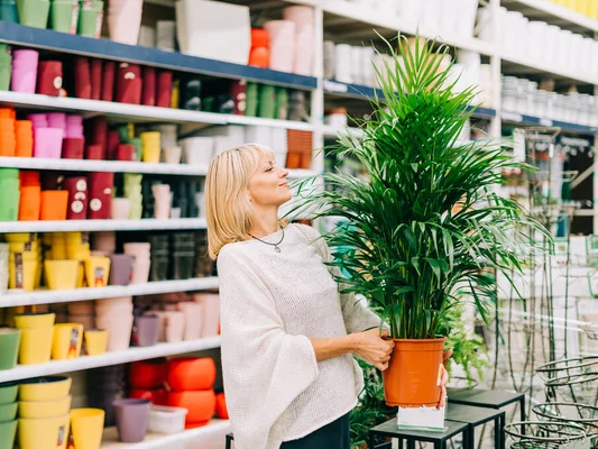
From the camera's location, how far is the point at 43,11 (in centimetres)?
323

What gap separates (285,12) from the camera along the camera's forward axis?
440cm

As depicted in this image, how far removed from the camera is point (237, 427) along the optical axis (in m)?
2.02

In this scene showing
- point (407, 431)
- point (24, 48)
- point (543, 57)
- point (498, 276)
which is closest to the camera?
point (407, 431)

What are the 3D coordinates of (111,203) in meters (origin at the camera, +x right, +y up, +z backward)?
(-0.82, 0.09, -3.57)

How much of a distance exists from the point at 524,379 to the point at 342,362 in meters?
2.74

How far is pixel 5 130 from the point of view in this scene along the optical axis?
3.17 meters

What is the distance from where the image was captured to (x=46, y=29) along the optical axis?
10.6 ft

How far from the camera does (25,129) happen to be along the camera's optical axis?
3237 mm

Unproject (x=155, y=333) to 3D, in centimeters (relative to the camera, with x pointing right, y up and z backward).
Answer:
(-66, -50, -371)

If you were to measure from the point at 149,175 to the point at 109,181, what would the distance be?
0.54m

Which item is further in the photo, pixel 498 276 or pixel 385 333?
pixel 498 276

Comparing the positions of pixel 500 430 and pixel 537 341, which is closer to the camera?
pixel 500 430

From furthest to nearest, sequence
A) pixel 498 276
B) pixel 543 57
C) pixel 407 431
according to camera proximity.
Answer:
1. pixel 543 57
2. pixel 498 276
3. pixel 407 431

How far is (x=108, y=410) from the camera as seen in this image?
382 cm

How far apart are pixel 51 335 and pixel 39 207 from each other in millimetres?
526

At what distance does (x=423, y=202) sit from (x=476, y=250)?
225 mm

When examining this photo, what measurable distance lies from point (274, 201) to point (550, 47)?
17.1 ft

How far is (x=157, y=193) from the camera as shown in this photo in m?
3.76

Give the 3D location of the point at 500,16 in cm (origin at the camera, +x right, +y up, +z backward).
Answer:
(148, 153, -601)

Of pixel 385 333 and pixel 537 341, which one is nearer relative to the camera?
pixel 385 333

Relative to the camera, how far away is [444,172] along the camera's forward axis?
211cm

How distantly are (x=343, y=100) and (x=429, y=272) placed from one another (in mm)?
3353
